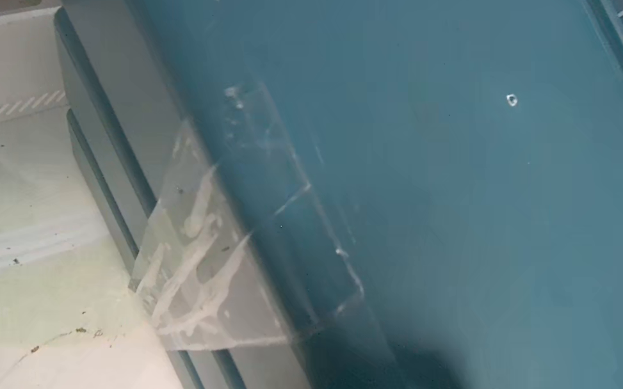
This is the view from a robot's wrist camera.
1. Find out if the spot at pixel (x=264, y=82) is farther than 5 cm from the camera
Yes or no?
Yes.
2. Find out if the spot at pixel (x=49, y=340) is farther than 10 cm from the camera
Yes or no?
Yes.
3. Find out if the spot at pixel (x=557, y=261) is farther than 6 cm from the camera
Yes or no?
Yes.
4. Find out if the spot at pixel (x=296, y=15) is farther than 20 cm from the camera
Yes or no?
No.
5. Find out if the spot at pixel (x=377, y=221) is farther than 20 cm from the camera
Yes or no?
No.
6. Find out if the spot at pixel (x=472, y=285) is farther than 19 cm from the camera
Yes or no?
No.
